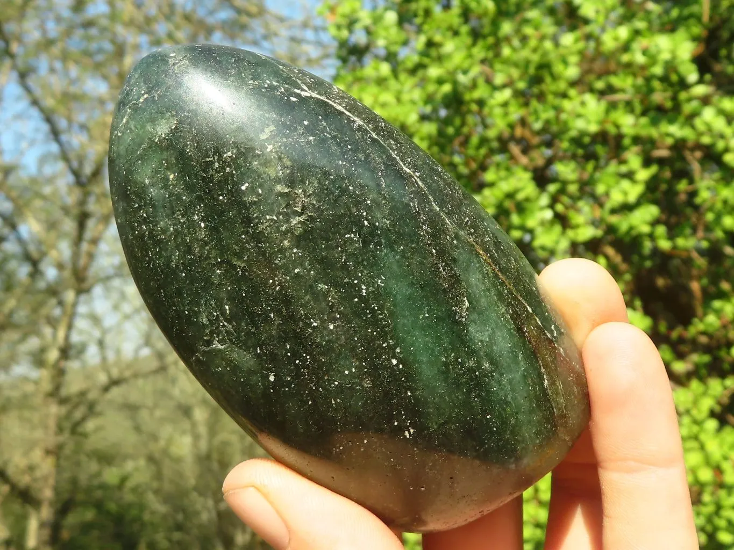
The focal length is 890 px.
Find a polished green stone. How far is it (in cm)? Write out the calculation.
Position in the image: (337, 287)
Opposite edges: (132, 74), (531, 482)
Apparent size = √((531 − 132)² + (482 − 74)²) = 571 px
Real size ≈ 10.8 cm
Distance from the camera = focal length × real size / apparent size = 890 × 10.8 / 571 = 16.8 cm
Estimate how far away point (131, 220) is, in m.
0.169
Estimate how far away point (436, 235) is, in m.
0.172
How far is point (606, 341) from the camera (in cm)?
18.1
